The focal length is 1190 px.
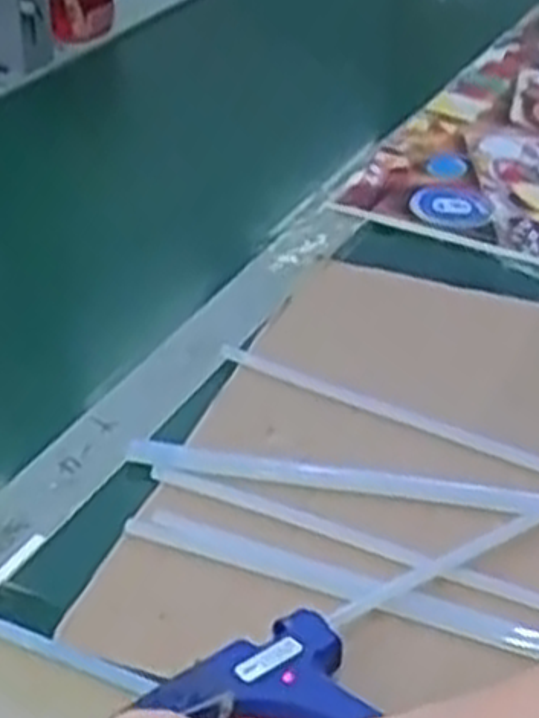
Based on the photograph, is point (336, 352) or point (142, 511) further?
point (336, 352)

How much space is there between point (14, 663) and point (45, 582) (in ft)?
0.162

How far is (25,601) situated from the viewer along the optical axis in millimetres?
541

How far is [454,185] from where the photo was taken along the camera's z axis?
2.984 ft

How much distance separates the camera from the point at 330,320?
0.707m

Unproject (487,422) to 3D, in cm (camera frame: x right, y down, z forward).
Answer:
(11.7, 3.4, 63.1)

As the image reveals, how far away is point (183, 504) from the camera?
591 millimetres

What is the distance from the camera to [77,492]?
60.5 cm

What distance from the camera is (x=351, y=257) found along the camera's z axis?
817mm

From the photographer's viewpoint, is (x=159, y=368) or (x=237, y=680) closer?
(x=237, y=680)

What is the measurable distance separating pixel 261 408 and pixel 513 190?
350 millimetres

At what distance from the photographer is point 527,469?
0.614 meters

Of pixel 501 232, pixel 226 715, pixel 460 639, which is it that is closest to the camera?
pixel 226 715

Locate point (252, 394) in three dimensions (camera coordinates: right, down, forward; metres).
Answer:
(-0.009, 0.021, 0.670)

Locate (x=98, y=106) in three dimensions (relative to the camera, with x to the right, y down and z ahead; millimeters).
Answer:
(-170, -253, 1259)

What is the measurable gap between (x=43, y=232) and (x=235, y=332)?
0.591m

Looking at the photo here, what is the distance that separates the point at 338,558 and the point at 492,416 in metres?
0.129

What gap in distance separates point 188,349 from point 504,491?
21.9cm

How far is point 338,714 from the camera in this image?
0.457 metres

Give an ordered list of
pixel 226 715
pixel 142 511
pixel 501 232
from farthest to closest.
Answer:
pixel 501 232 > pixel 142 511 > pixel 226 715

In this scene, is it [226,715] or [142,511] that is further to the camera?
[142,511]

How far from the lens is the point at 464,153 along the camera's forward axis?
0.955 metres

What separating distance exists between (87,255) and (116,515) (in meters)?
0.798
